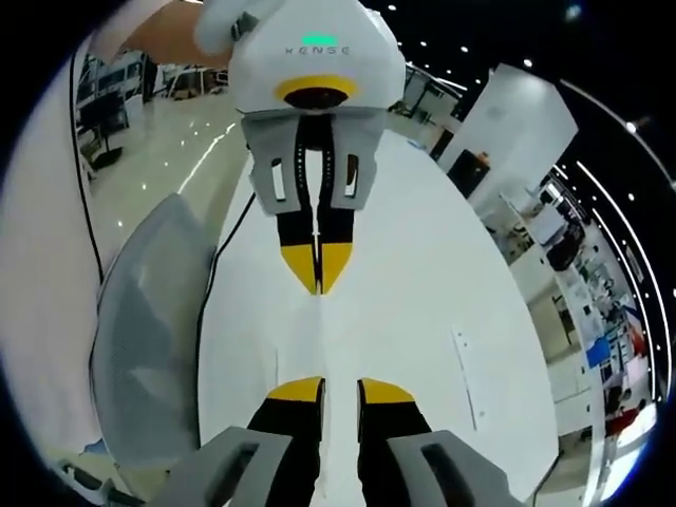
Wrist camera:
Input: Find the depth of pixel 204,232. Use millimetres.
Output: That's 414 mm.
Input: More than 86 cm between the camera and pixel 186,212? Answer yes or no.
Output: No.
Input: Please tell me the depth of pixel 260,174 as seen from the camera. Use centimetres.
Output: Approximately 12.0 cm.
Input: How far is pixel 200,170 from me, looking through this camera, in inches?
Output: Close to 77.4 in.
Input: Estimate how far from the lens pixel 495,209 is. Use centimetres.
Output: It's roughly 236.7 cm from the lens.
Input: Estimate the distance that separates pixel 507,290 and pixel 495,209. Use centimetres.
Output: Somewhere around 230.4 cm.
